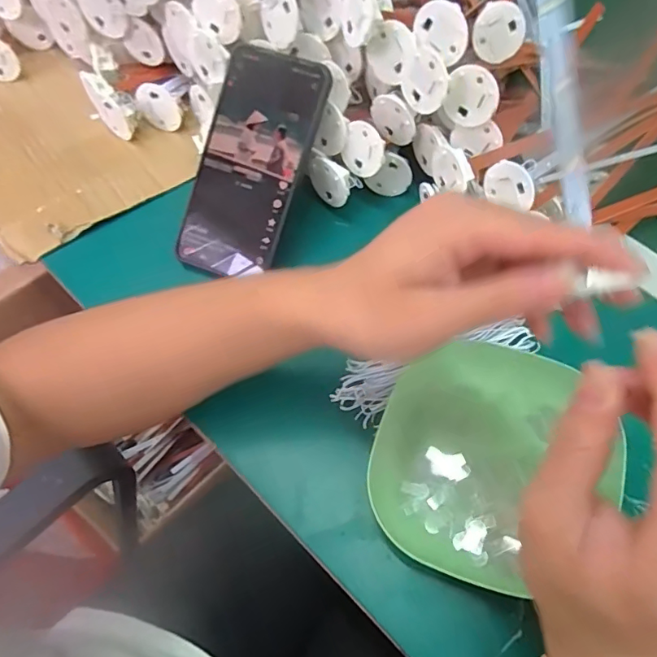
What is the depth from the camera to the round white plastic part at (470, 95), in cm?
34.5
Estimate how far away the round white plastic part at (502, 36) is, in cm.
37.4
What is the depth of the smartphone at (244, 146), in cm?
36.7
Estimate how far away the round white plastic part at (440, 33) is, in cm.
33.1
